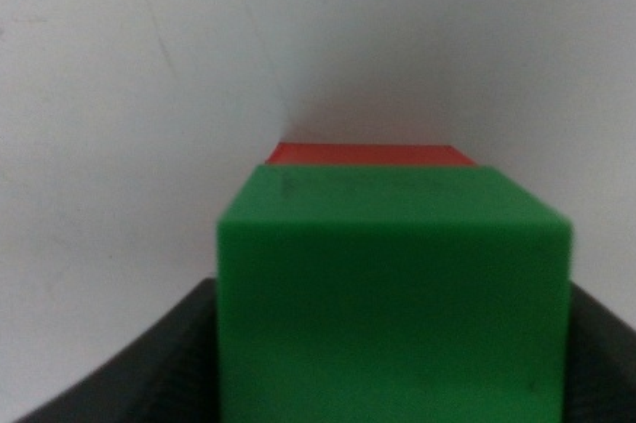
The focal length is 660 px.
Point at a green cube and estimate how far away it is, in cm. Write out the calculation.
Position in the image: (395, 263)
Opposite edges: (217, 294), (568, 294)
Size in the image = 568 - 217 = 351 px
True size ≈ 5.1 cm
Depth = focal length · true size / size in the image = 660 · 5.1 / 351 = 9.6 cm
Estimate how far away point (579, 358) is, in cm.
9.8
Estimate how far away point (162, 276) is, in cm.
19.0
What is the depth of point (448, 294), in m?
0.095
